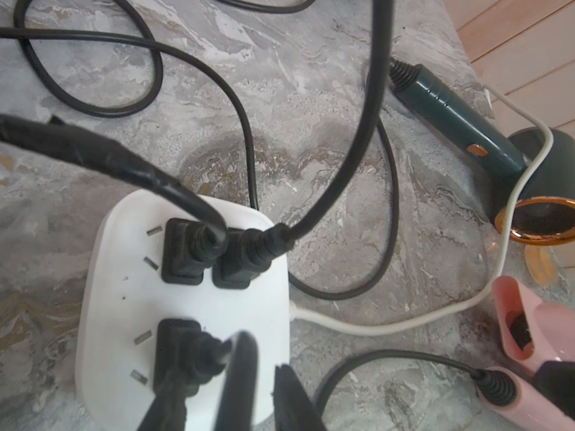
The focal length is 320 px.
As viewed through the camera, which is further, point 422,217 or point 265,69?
point 422,217

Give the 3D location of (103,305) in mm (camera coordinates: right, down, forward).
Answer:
(-70, 32, 115)

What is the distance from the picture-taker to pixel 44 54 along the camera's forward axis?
5.78 inches

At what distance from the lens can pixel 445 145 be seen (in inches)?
15.34

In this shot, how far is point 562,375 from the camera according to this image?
168 millimetres

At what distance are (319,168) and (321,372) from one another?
0.13 metres

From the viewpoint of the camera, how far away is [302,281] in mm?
219

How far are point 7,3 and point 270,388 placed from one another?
22.7 cm

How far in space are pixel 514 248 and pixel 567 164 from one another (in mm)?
98

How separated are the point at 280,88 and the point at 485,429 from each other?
0.30 metres

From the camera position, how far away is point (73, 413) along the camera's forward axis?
125mm

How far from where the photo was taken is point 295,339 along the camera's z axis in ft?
0.67

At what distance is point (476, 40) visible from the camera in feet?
1.77

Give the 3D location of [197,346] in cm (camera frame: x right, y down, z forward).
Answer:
(-3.3, 4.4, 11.5)

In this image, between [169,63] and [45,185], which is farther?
[169,63]

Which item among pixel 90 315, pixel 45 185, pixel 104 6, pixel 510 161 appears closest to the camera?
pixel 90 315

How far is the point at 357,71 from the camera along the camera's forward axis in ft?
1.05

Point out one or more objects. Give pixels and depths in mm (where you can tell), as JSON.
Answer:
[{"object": "white power strip", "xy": [127, 302], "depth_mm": 121}, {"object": "plug", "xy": [177, 353], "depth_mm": 117}, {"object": "black cord", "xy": [234, 401]}]
